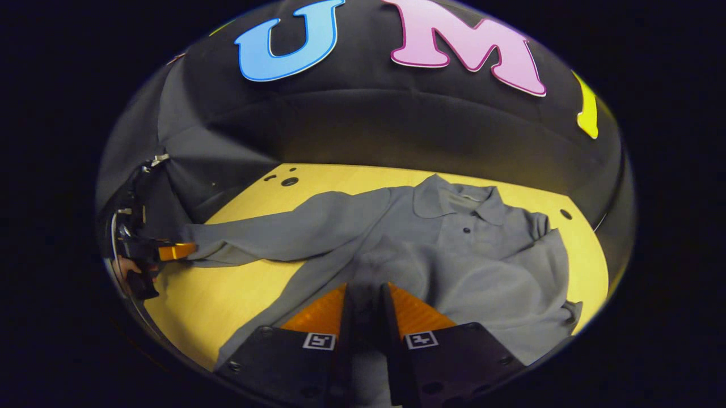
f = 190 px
Check: the wood table at x=227, y=300 nearer than 8 centimetres to camera? Answer yes or no.
Answer: no
Need to know the nearer one: the surface at x=450, y=184 or the surface at x=325, y=310.
Answer: the surface at x=325, y=310
Estimate the distance between the camera and the surface at x=304, y=156.
Answer: around 51.1 centimetres
